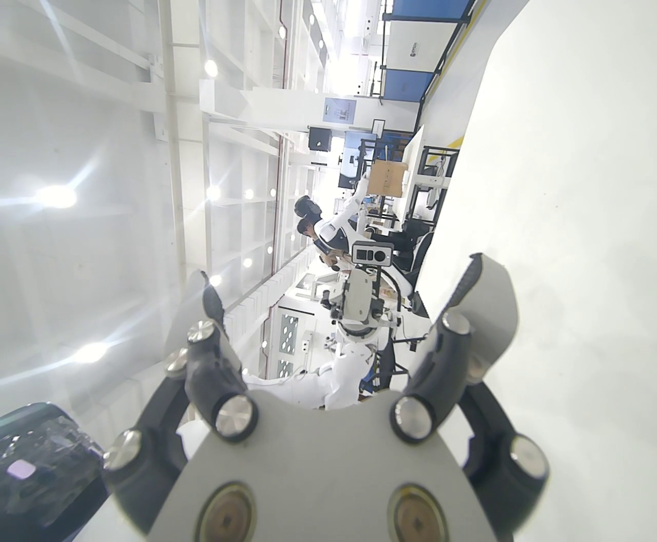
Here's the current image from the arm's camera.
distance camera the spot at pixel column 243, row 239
Roughly 16.6 feet from the viewpoint.
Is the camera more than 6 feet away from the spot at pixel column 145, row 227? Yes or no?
yes
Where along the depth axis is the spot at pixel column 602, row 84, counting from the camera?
It's 0.7 feet away.
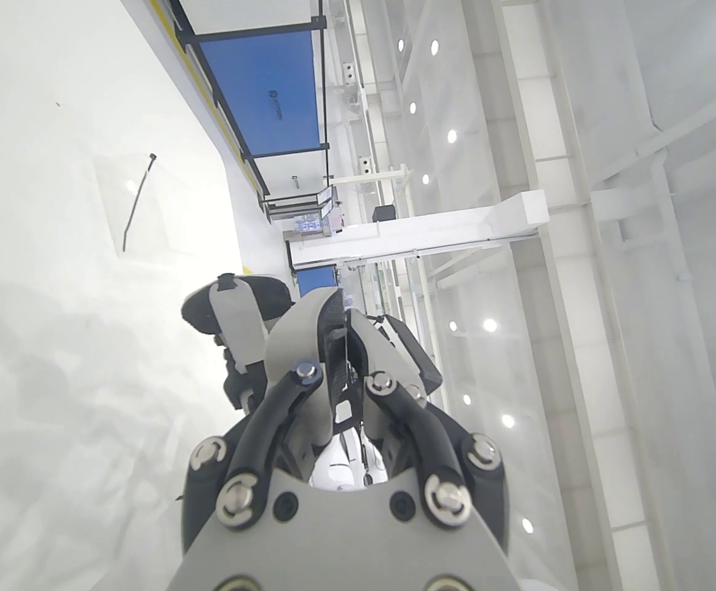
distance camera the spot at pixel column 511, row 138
Roughly 11.0 feet from the viewpoint.
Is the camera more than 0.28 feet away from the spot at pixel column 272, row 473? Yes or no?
no
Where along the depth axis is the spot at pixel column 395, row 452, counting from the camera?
It's 0.3 feet away.
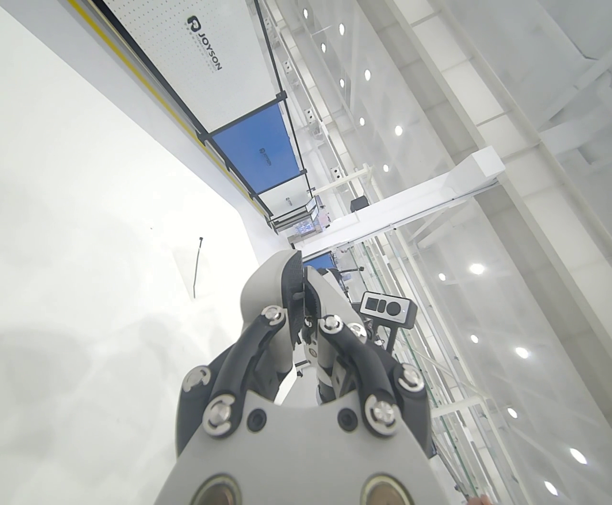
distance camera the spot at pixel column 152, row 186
Roughly 1.2 feet from the viewpoint.
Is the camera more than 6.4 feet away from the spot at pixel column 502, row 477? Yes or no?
yes
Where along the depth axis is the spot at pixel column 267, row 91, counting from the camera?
It's 6.6 feet away.
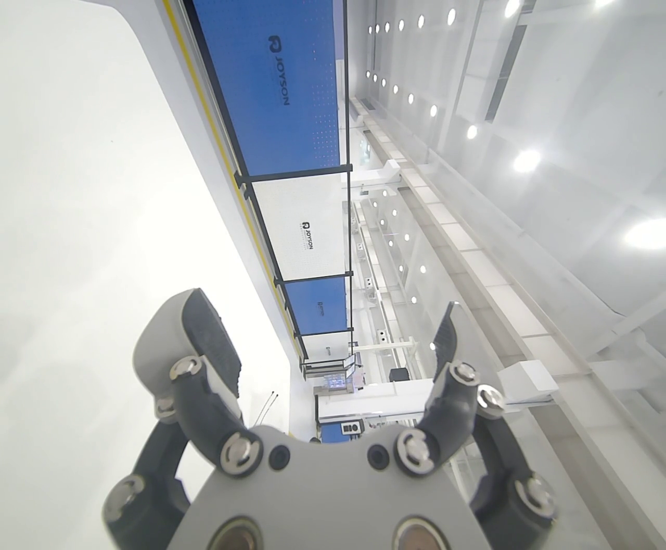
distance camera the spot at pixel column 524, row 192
Roughly 10.1 feet from the viewpoint.
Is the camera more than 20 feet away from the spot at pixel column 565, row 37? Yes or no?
no
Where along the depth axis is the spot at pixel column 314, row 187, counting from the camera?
It's 7.1 feet away.
